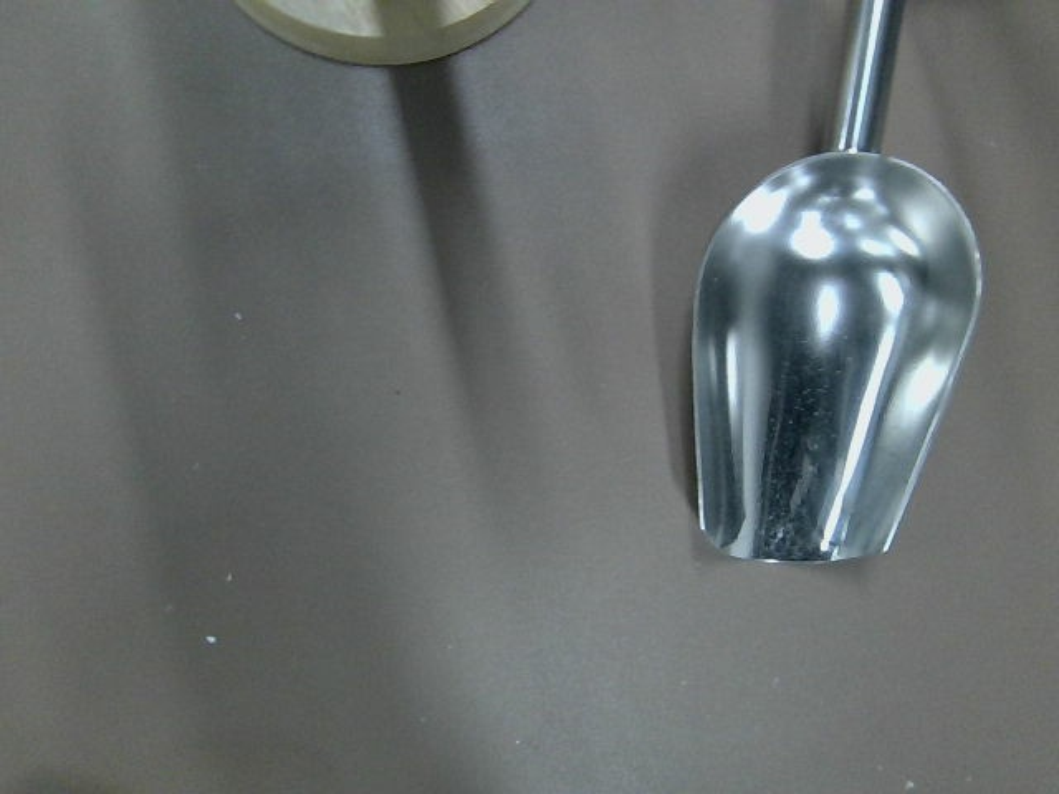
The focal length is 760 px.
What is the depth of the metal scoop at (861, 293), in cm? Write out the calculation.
Physical size ≈ 9.1 cm
Opposite edges: (710, 243), (970, 330)
Size in the image = √((970 − 710)² + (330 − 243)²) = 274 px
Distance from the camera = focal length × physical size ÷ size in the image = 760 × 9.1 ÷ 274 = 25.2 cm
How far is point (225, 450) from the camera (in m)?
0.295
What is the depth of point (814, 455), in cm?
26.0
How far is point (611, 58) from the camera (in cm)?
30.0
